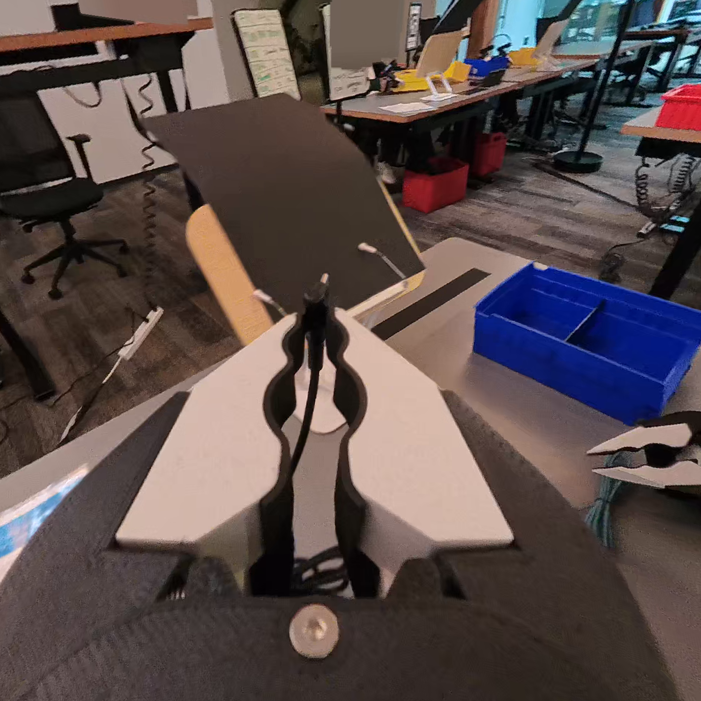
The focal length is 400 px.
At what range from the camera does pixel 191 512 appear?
65 mm

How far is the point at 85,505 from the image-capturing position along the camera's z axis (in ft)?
0.211

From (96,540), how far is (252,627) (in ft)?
0.101

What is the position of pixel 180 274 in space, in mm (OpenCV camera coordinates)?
(-1111, -484, 2466)

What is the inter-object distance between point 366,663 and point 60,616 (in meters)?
0.041

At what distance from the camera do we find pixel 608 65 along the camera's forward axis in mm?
3266

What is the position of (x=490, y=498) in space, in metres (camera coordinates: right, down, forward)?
(0.024, 0.026, 0.072)

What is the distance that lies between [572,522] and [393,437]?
3.3 centimetres

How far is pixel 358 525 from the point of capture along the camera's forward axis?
71mm

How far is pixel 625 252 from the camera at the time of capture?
8.256ft

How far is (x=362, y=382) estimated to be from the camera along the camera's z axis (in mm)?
98

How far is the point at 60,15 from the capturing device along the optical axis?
3.751 feet

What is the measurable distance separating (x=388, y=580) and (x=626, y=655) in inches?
1.56

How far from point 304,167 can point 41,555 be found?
650 millimetres

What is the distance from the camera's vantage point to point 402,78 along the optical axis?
291.4 centimetres

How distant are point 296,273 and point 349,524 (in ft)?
1.695

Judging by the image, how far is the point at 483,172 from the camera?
3.584 meters

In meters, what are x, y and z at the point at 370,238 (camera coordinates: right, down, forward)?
(0.025, -0.177, 0.638)
